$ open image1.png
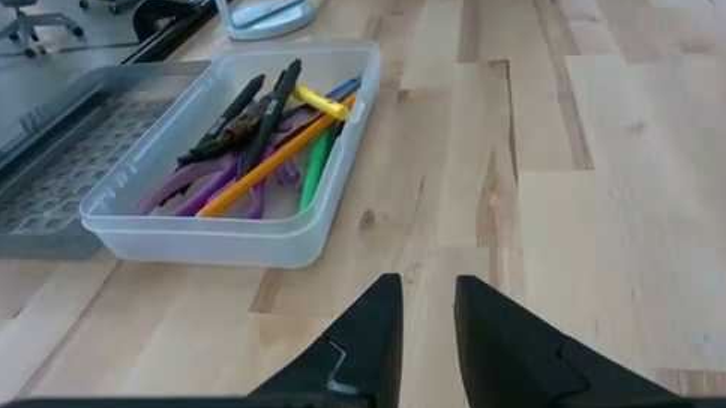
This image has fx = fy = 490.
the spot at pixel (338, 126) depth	13 inches.
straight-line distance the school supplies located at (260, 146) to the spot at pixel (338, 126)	2 inches.
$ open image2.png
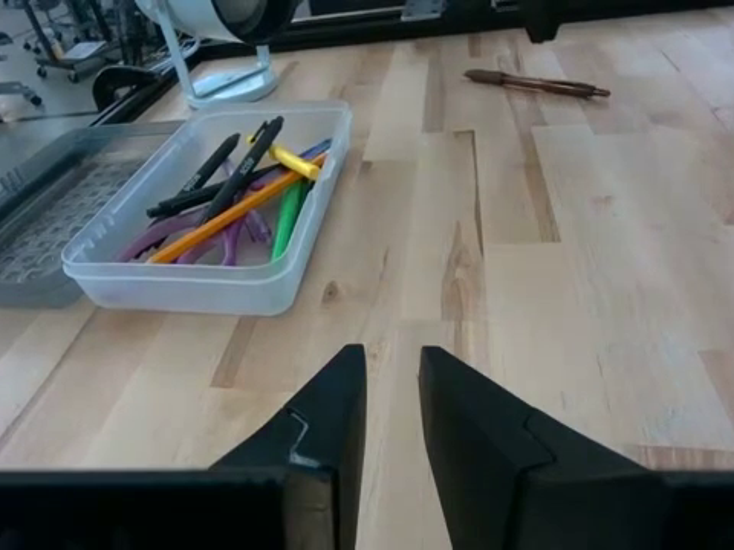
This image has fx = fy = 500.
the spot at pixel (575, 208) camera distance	12 inches.
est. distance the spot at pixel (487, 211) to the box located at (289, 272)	5 inches.
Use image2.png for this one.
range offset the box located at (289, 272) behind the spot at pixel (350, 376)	7 inches.
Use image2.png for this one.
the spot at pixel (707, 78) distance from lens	17 inches.
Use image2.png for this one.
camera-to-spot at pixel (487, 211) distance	13 inches.
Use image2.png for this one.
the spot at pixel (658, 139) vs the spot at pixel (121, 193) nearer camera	The spot at pixel (121, 193).
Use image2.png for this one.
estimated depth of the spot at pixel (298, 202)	13 inches.
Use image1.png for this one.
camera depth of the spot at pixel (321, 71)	16 inches.
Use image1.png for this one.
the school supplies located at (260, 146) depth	12 inches.
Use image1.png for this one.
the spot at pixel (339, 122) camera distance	13 inches.
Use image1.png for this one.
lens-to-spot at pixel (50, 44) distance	128 inches.
